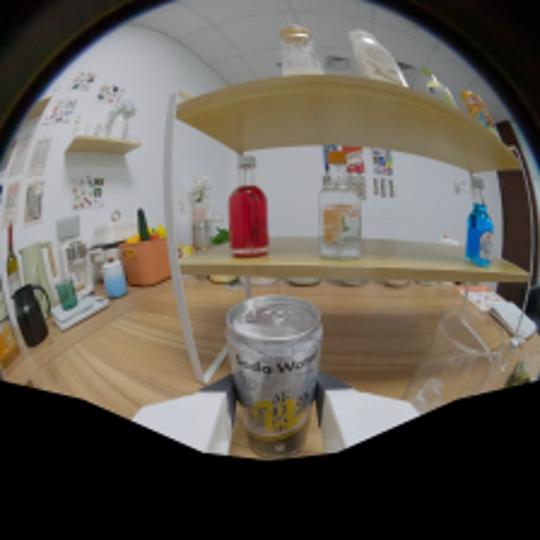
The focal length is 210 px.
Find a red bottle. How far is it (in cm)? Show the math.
Position in the image: (249, 210)
Endpoints: (230, 207), (266, 207)
Apparent size = 266 - 230 = 36 px
Physical size ~ 3.4 cm
Distance = focal length * physical size / apparent size = 210 * 3.4 / 36 = 19.8 cm
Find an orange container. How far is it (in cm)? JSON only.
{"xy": [145, 263], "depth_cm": 58.3}
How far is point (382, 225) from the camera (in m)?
1.755
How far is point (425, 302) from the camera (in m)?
0.415
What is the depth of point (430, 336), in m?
0.281
